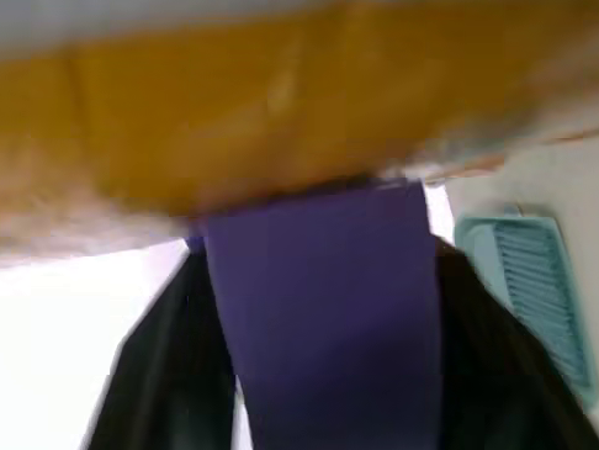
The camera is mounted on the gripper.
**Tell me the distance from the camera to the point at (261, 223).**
roughly 6.3 cm

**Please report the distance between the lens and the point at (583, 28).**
roughly 6.4 cm

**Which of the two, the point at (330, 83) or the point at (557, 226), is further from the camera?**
the point at (557, 226)

